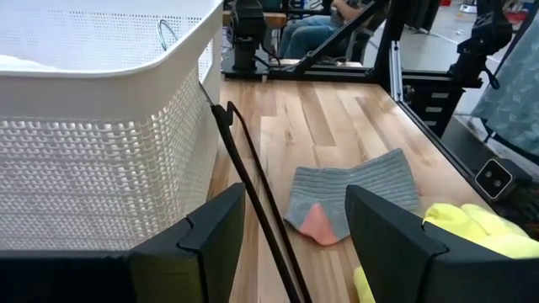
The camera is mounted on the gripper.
Along the gripper's forward direction, how far do the fingertips have left to the yellow cloth near 468,221? No need to be exact.
Answer:
14 cm
Going by the picture from the wrist, should the gripper shift up or shift down to point at the yellow cloth near 468,221?
Answer:
Down
Vertical offset of the fabric near 315,215 w.r.t. gripper axis, tool frame. No need to be exact.
Answer:
Down by 13 cm
How far do I shift left or right to line up with the yellow cloth near 468,221? No need to be exact.
Answer:
Right by 19 cm
How far away along the pointing direction is the fabric near 315,215 from the gripper fingertips? No need to be exact.
Answer:
20 cm
how far left or right do the fingers have to go to be in line with the fabric near 315,215
No need to be exact.
Answer:
Right by 4 cm
